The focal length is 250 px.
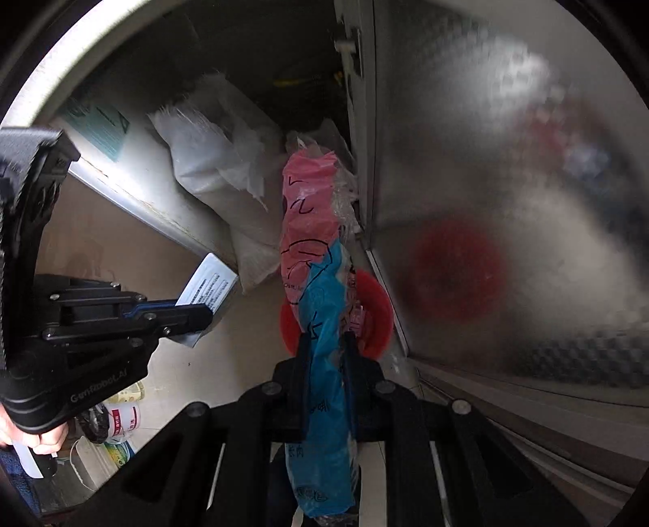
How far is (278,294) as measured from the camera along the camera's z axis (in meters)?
0.764

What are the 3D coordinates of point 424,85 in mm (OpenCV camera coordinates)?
(65, -128, 119)

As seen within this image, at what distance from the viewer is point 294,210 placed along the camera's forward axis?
131 millimetres

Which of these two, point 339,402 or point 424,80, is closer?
point 339,402

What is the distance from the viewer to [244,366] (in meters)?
0.723

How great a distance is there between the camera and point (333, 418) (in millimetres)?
88

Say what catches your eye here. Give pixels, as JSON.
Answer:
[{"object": "bin", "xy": [377, 308]}]

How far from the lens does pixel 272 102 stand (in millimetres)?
378

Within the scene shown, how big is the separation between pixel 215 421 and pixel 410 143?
235 millimetres

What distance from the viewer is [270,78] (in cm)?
32.5

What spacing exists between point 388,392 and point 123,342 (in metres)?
0.113

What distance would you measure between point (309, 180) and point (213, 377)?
0.801 m

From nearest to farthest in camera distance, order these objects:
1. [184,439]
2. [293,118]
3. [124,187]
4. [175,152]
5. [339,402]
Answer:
[184,439], [339,402], [124,187], [175,152], [293,118]

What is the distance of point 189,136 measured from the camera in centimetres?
30.9

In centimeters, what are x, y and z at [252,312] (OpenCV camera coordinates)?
(-23.7, 11.1, 76.0)

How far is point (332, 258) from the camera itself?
121 millimetres

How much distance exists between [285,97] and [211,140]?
168 millimetres

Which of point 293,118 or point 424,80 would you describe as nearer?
point 424,80
